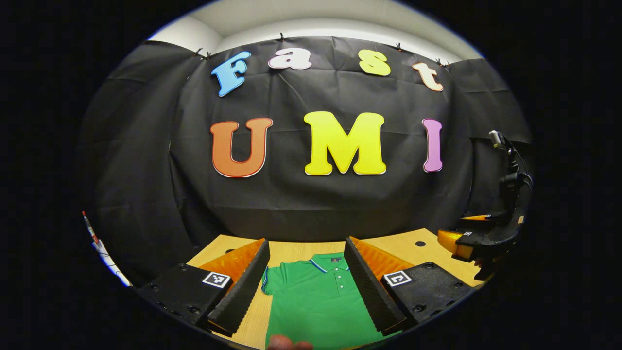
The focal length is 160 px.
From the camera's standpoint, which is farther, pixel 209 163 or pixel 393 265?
pixel 209 163

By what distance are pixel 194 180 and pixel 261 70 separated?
0.69m

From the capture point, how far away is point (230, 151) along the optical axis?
0.61m

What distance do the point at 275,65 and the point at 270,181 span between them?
2.126ft

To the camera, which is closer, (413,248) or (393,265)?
(393,265)

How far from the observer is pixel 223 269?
7.7 cm

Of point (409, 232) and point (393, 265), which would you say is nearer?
point (393, 265)

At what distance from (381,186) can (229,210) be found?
2.246ft

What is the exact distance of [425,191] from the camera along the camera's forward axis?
0.60 meters

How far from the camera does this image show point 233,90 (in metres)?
0.58

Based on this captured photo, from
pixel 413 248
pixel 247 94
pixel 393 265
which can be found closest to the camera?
pixel 393 265

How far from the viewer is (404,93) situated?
1.817ft

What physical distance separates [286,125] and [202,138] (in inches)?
16.31

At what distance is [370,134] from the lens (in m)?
0.59

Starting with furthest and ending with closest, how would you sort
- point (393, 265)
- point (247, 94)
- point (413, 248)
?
1. point (247, 94)
2. point (413, 248)
3. point (393, 265)

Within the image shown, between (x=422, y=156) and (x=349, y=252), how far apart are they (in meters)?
0.67

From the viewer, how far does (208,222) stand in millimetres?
643

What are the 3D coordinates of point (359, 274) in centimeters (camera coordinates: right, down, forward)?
(3.7, 8.1, 9.0)

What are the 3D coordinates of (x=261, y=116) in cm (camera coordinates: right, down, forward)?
(-21.0, -30.7, 60.5)

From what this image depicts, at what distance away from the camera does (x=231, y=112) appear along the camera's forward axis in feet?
1.96

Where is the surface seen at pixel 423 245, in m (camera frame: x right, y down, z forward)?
(0.501, 0.334, 0.488)

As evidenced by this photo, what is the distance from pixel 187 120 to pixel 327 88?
2.296 ft

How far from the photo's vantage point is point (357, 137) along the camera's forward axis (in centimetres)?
59.5
